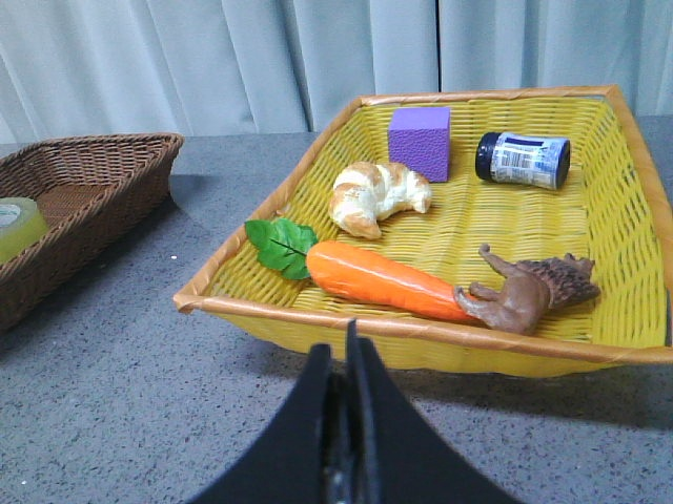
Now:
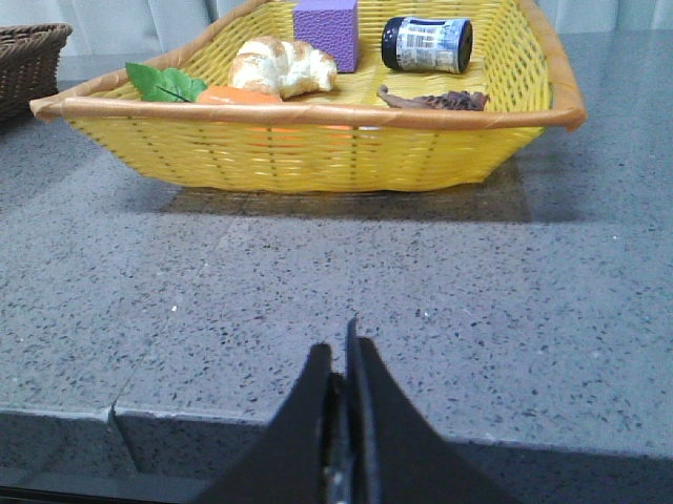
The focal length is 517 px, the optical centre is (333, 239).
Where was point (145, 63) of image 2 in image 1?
[259, 214]
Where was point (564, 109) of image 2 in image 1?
out of view
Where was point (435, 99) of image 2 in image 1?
[541, 268]
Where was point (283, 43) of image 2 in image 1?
[380, 169]
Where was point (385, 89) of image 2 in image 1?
[487, 248]
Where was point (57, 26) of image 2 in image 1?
[170, 138]
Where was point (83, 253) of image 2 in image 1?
[216, 430]
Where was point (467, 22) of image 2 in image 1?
[566, 143]
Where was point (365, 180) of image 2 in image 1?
[474, 367]
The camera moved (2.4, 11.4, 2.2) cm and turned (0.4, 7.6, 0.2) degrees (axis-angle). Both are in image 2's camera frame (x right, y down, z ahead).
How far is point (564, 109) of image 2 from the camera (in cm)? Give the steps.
Same point in image 1: out of view, so can't triangulate
Estimated depth: about 24.4 cm
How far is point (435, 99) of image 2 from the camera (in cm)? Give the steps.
Same point in image 1: (541, 268)
Lens distortion: small
Without the rotation = (541, 268) rotated by (-0.4, -7.6, -0.2) degrees = (465, 270)
Parallax in y = 270 - 99 = 171 px
Pixels from centre = 270 - 239 = 31 px
Depth = (focal length * move down - pixels from centre * move ahead) / parallax = (517 * 11.4 - 31 * 2.2) / 171 = (5893.8 - 68.2) / 171 = 5825.6 / 171 = 34.1 cm
